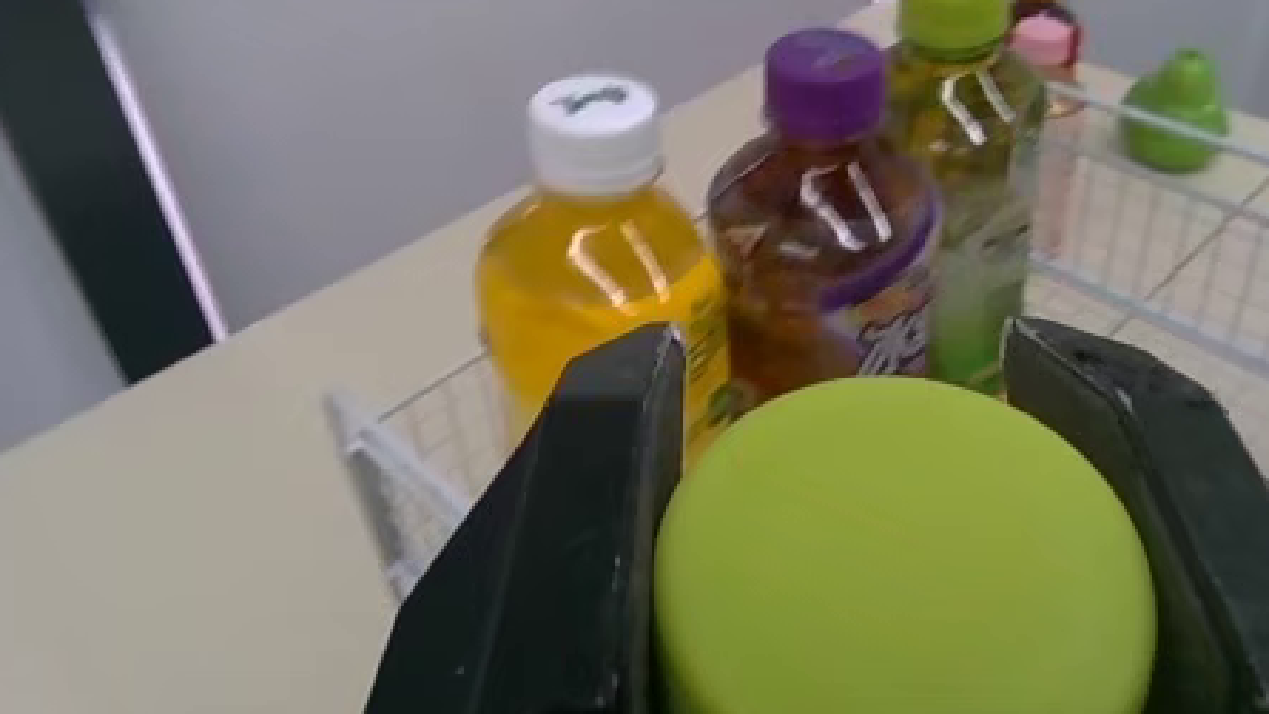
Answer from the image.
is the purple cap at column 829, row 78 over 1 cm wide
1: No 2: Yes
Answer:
2: Yes
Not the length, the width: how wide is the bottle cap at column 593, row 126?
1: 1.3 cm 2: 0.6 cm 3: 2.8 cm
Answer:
3: 2.8 cm
